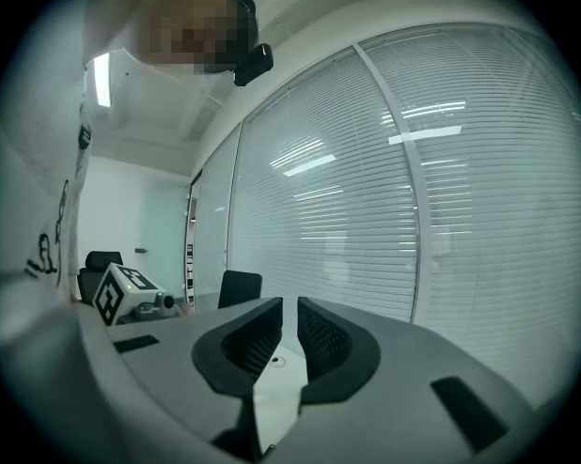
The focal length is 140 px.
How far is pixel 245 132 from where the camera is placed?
1.03 m

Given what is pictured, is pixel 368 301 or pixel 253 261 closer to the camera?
pixel 368 301

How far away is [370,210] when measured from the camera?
0.42 m

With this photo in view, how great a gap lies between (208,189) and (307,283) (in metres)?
1.52

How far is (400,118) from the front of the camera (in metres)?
0.31

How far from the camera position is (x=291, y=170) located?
0.66 metres

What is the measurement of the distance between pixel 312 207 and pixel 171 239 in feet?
9.09

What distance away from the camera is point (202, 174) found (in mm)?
1751

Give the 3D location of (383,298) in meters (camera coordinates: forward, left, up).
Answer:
(0.374, -0.289, -0.208)

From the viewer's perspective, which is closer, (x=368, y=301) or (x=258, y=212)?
(x=368, y=301)

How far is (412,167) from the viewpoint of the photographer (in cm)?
30.4

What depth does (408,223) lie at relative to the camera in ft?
1.13

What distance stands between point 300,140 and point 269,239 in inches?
20.83

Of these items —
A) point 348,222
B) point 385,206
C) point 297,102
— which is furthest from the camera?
point 297,102

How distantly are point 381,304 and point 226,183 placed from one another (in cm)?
129.5

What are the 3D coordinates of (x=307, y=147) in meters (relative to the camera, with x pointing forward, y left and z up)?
(0.606, -0.081, 0.395)

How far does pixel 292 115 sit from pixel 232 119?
1.05m

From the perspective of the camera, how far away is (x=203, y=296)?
4.175 ft

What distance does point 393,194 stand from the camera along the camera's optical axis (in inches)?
14.74

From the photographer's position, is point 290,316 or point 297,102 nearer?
point 290,316

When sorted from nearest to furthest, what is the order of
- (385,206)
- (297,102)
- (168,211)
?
1. (385,206)
2. (297,102)
3. (168,211)

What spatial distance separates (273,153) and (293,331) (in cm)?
93.9

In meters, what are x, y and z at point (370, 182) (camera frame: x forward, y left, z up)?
(0.423, -0.269, 0.165)
